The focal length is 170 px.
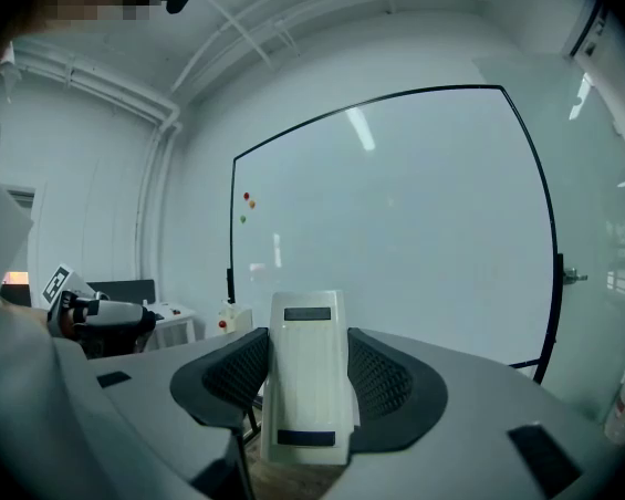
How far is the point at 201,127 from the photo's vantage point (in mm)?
1583

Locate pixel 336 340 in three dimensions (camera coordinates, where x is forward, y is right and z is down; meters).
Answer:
(0.097, 0.015, 0.057)

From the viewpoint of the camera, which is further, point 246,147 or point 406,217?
point 246,147

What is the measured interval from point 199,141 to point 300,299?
2.398 meters

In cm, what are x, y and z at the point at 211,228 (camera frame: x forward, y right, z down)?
(130.7, -87.0, -18.4)

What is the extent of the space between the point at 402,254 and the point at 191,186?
6.726 ft

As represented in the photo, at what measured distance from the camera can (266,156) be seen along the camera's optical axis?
666mm

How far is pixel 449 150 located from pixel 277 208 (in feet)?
2.000

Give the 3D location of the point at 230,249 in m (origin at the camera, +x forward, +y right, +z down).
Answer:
(0.755, -0.394, -0.002)

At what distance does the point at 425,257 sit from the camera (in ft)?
1.294

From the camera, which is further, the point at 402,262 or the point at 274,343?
the point at 402,262

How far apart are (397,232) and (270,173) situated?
0.542 metres

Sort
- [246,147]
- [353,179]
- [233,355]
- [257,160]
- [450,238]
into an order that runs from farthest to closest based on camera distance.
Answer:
[246,147], [257,160], [353,179], [450,238], [233,355]

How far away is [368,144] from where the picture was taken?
0.465 metres

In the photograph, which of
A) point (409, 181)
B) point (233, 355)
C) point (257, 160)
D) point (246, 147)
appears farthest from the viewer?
point (246, 147)

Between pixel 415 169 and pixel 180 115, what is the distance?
287.9cm

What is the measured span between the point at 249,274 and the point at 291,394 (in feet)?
2.185

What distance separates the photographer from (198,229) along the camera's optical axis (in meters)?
1.414

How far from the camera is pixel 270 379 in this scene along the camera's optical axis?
84 mm

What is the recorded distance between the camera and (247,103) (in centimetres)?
124.3

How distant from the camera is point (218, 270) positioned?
1252 millimetres

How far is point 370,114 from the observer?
45.9 centimetres

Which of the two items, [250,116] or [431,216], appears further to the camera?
[250,116]
